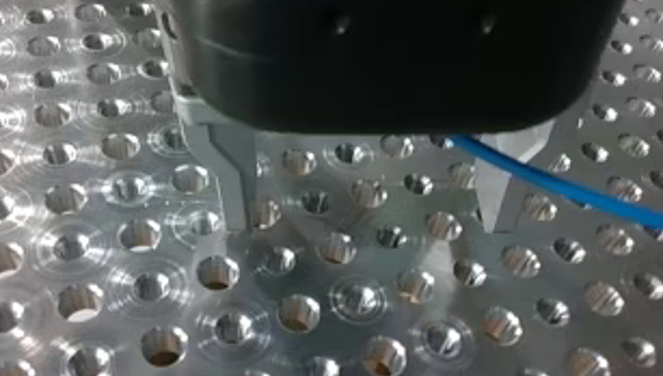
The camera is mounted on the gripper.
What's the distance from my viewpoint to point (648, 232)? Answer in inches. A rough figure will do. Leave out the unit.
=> 7
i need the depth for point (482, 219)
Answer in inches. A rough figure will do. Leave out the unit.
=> 7
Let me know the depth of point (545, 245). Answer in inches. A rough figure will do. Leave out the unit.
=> 6
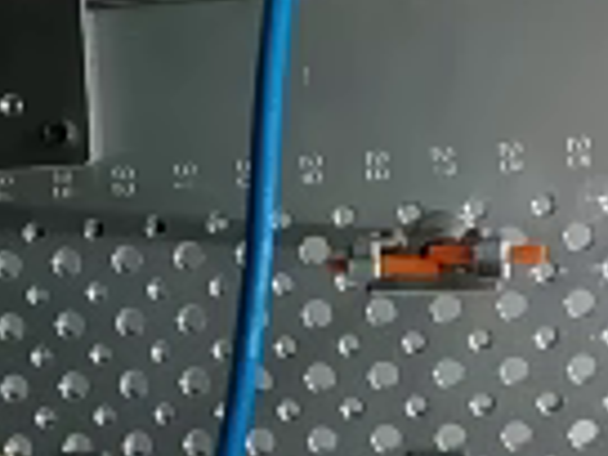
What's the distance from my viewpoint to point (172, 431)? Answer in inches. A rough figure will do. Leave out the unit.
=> 17
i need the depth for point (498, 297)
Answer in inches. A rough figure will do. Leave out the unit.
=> 16
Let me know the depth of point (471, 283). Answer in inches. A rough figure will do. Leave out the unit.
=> 10
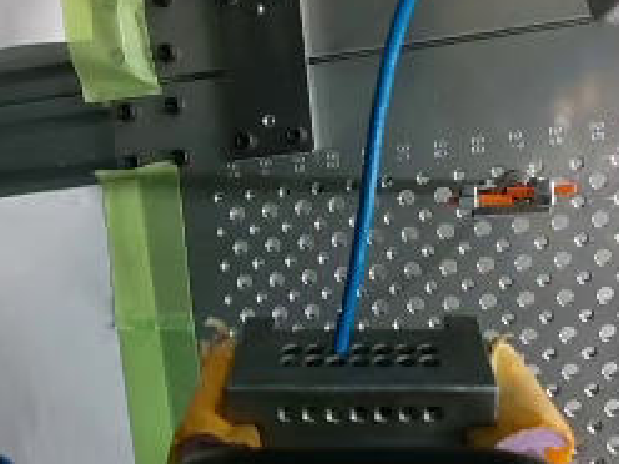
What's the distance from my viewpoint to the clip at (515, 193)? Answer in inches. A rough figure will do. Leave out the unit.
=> 10
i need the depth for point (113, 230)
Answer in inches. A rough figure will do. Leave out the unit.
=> 18
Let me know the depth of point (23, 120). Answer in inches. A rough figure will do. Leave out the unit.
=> 19
